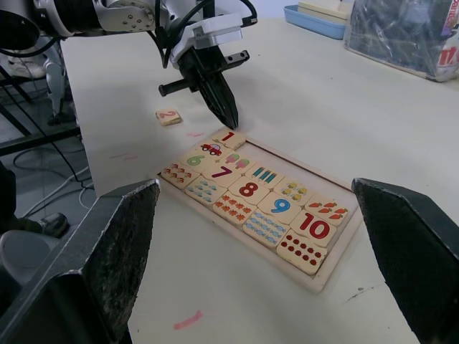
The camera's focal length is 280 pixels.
Express the location of the tile relative to the camera as a 3D vector in m, with the axes being x forward, y left, z up.
(0.229, -0.057, -0.066)

